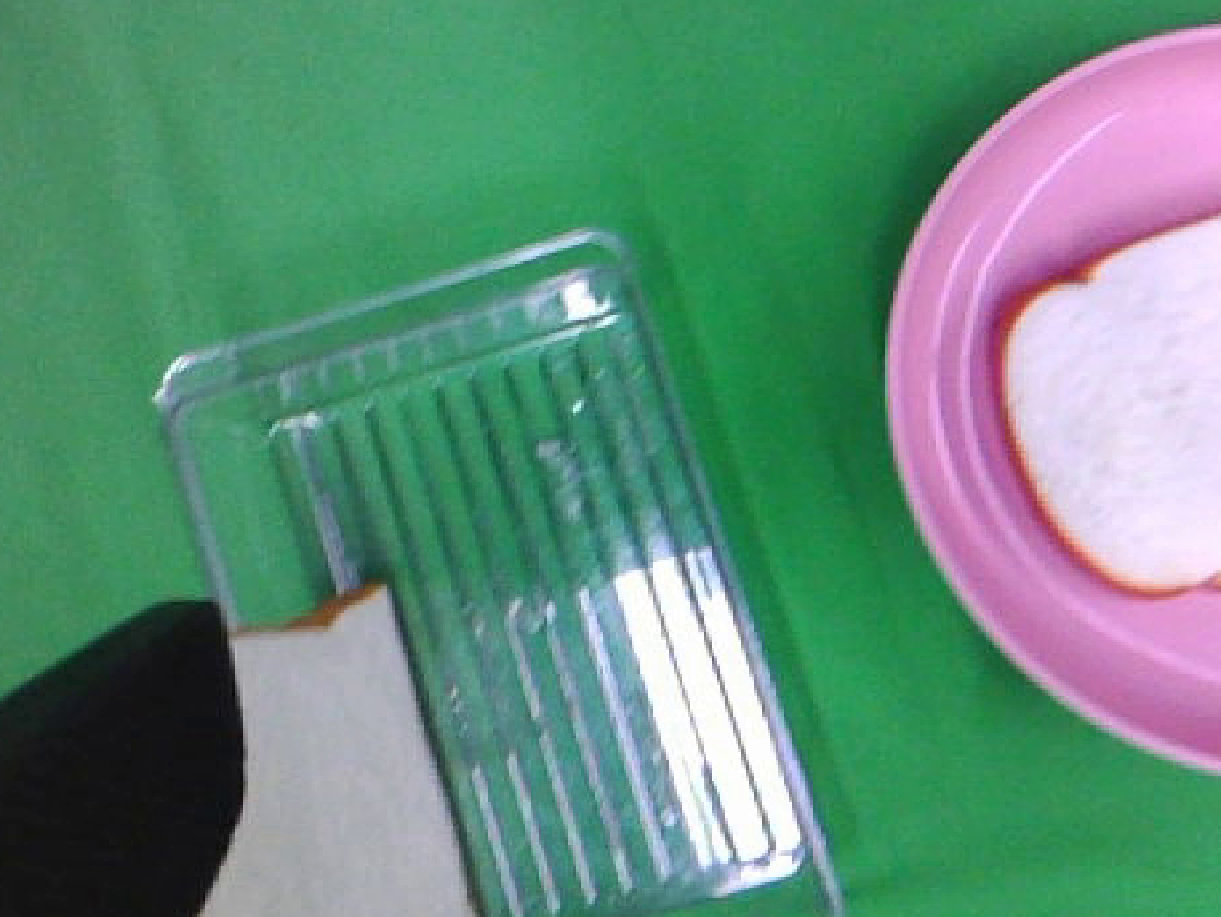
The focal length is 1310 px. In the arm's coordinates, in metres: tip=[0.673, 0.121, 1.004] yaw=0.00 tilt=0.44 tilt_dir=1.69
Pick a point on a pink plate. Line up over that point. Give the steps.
Pink plate: pixel (1193, 123)
Where the gripper would land: (795, 515)
Offset right in the image: about 0.117 m
Offset up in the image: about 0.118 m
Image right, in the arm's axes = (cos(yaw), sin(yaw)) = (cos(0.00), sin(0.00)) = (1.000, 0.000)
Image up, in the arm's axes = (-sin(yaw), cos(yaw)) = (0.000, 1.000)
Move = offset right * image right + offset up * image up = 0.117 * (1.000, 0.000) + 0.118 * (0.000, 1.000) = (0.117, 0.118) m
Target = tip + move = (0.673, 0.121) + (0.117, 0.118) = (0.790, 0.239) m
Length of the move = sqrt(0.117^2 + 0.118^2) = 0.166 m
Already lined up (within 0.02 m)? 0.166 >= 0.02, so no
